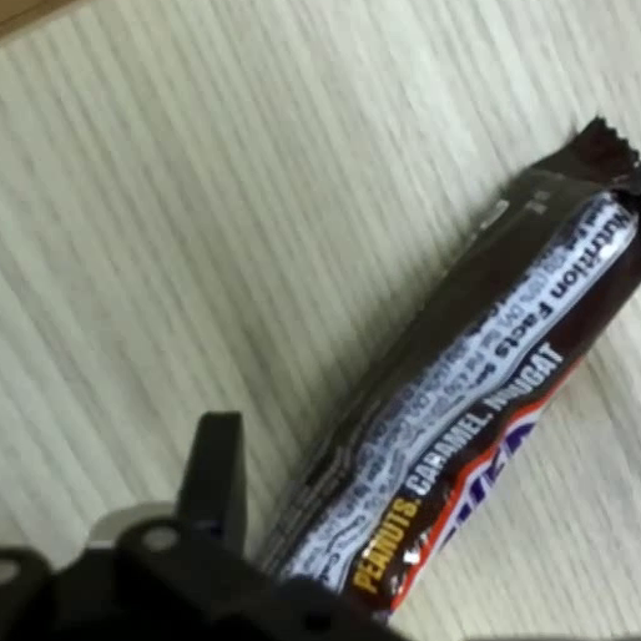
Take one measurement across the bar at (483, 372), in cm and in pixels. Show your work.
Actual size ≈ 3.0 cm
Edges: (410, 319), (539, 413)
Size in pixels = √((539 - 410)² + (413 - 319)²) = 160 px
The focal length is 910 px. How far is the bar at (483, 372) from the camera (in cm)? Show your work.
Distance = focal length × actual size / size in pixels = 910 × 3.0 / 160 = 17.1 cm
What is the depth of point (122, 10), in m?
0.167
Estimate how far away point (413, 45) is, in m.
0.174
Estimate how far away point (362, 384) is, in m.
0.170
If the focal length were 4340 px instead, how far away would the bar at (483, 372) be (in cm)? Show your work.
Distance = focal length × actual size / size in pixels = 4340 × 3.0 / 160 = 81.4 cm
